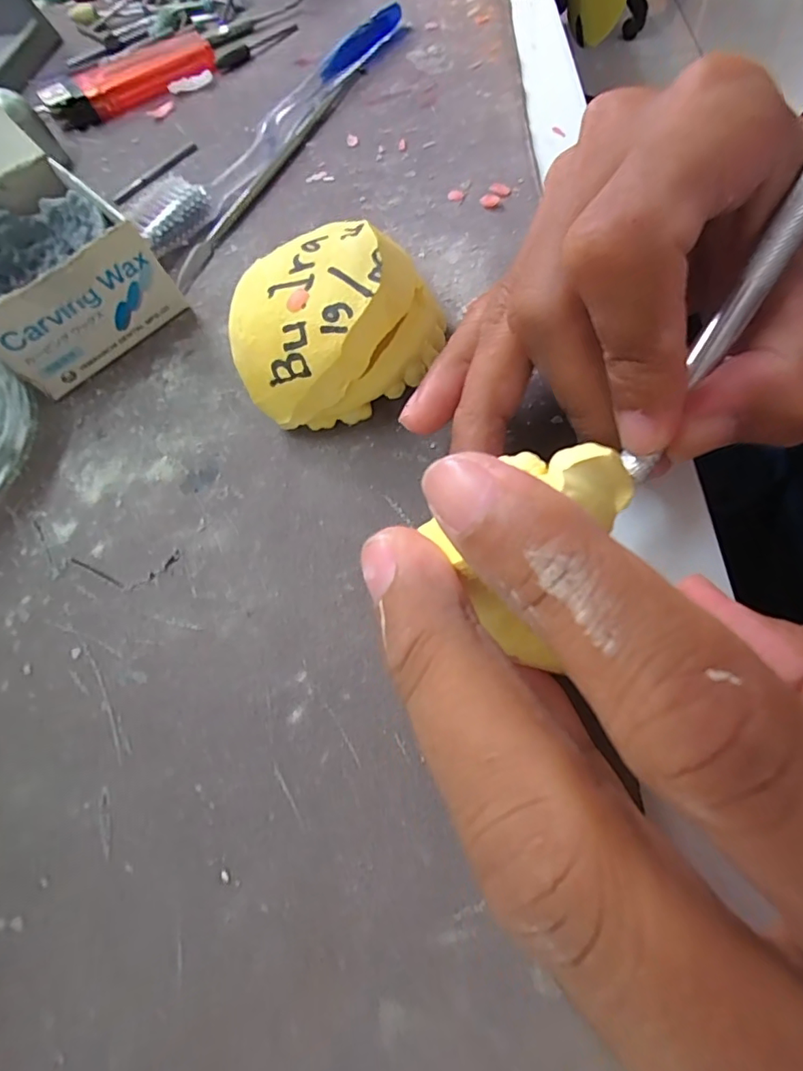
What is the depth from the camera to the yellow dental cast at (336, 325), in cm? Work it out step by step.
Edges: (244, 388), (420, 274)
Actual size across the line of sight ≈ 6.2 cm
Apparent size = √((420 - 244)² + (388 - 274)²) = 210 px
Focal length ≈ 530 px
Distance from the camera = focal length · actual size / apparent size = 530 · 6.2 / 210 = 15.6 cm
